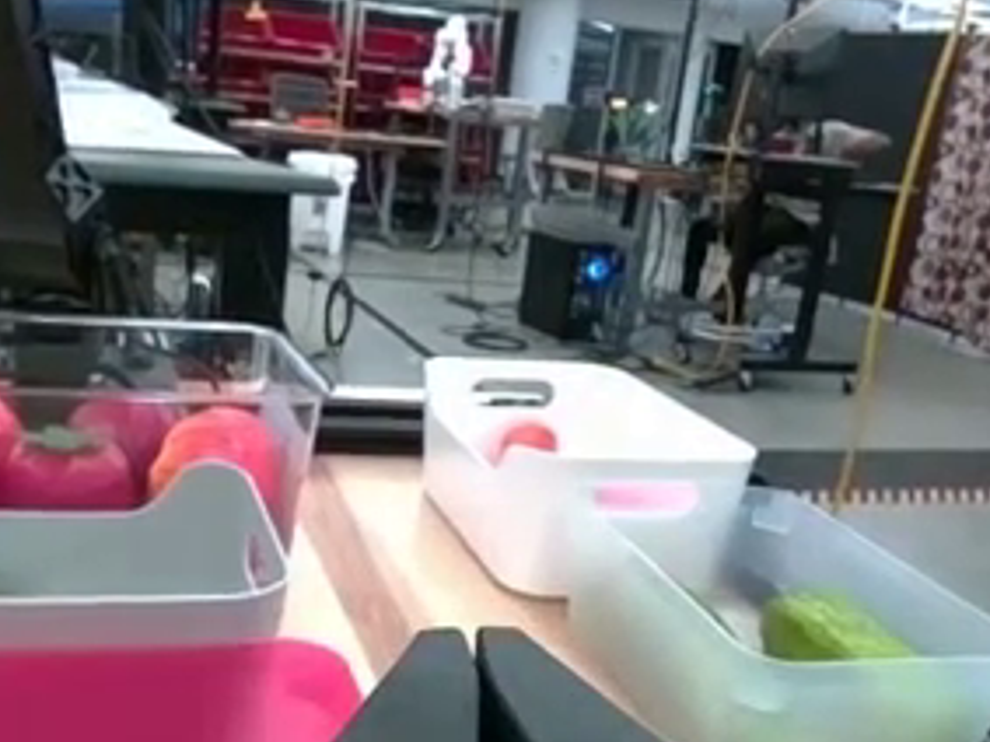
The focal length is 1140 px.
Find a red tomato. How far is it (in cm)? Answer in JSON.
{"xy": [64, 470], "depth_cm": 55.5}
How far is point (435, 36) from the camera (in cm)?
464.6
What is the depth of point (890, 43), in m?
4.12
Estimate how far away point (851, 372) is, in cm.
446.8
